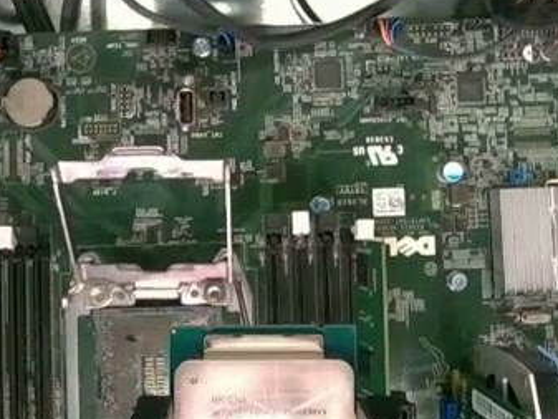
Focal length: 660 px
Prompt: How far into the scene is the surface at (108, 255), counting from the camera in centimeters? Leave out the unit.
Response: 26.5

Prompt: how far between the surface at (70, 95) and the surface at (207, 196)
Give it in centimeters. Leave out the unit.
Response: 7.1

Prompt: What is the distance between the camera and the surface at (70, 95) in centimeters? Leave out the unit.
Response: 26.4

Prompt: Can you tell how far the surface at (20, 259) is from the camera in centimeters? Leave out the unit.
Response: 25.8

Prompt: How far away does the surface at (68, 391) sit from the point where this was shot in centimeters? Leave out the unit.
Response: 26.2

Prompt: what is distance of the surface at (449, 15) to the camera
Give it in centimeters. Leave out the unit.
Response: 28.4

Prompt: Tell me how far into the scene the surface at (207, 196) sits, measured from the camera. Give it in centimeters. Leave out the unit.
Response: 26.7

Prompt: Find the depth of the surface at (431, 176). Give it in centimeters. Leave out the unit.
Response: 27.2

